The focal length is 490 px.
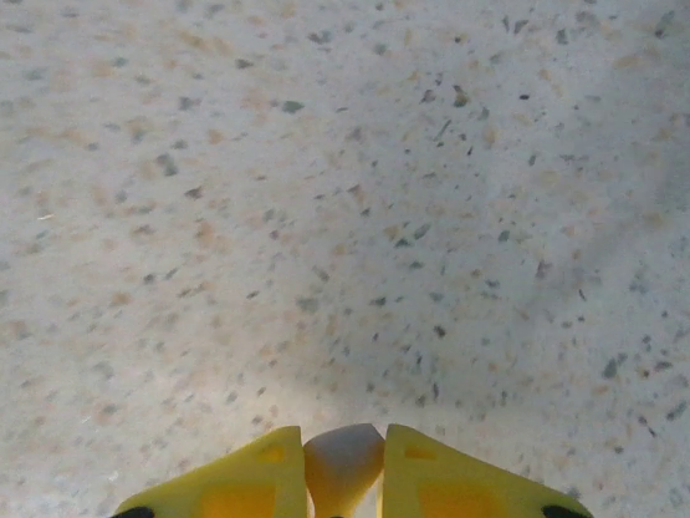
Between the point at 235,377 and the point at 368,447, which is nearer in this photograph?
the point at 368,447

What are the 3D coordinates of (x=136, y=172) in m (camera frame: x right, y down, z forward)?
(-0.043, -0.018, 0.099)

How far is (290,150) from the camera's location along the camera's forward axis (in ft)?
0.309

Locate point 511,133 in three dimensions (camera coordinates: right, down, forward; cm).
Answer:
(3.0, -2.2, 8.8)

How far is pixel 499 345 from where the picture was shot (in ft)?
0.324

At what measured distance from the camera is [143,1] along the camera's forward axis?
0.090 meters

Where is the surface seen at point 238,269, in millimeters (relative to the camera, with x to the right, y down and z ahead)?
(-22, 2, 102)

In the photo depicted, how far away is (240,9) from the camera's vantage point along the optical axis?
0.089 m

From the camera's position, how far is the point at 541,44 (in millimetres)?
84

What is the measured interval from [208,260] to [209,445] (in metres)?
0.046

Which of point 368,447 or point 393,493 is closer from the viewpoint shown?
point 393,493

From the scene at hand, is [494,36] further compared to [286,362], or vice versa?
[286,362]

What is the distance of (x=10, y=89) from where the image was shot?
9.8 cm

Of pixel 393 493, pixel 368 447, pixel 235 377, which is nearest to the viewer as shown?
pixel 393 493

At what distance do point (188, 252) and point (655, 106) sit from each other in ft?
0.300

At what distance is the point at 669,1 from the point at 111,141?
10.3 centimetres

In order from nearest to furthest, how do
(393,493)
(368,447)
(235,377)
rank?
1. (393,493)
2. (368,447)
3. (235,377)

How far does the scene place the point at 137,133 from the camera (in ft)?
0.319

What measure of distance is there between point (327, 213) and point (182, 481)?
5.3cm

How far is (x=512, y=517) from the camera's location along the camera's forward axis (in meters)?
0.060

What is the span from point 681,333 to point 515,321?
0.102 feet

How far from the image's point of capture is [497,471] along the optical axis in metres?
0.071

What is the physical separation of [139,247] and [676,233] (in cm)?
10.5
